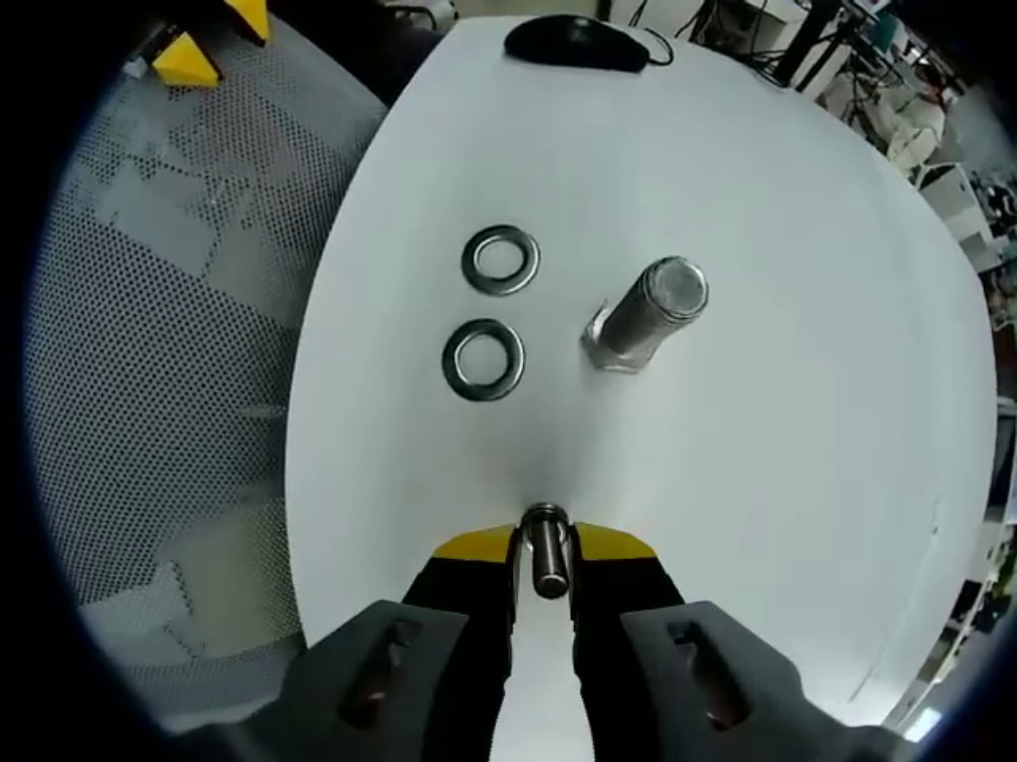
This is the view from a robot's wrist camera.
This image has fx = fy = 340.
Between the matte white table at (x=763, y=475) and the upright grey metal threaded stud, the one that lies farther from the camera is the matte white table.
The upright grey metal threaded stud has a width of 0.7 inches.
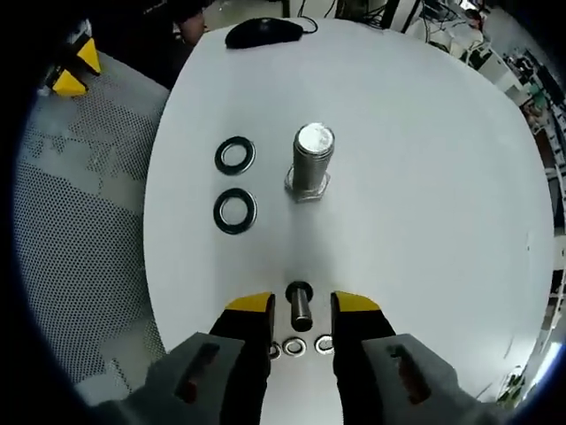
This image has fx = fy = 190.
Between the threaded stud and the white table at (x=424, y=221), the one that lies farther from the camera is the white table.
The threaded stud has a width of 0.7 inches.
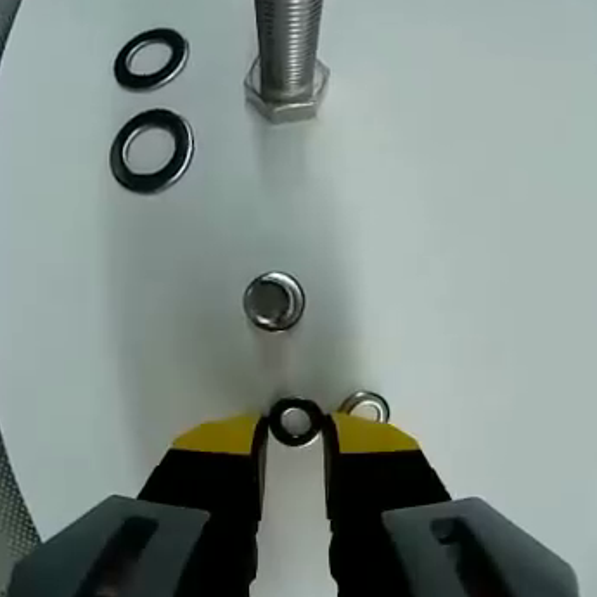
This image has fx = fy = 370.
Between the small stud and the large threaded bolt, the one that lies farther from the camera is the small stud.
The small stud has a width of 0.8 inches.
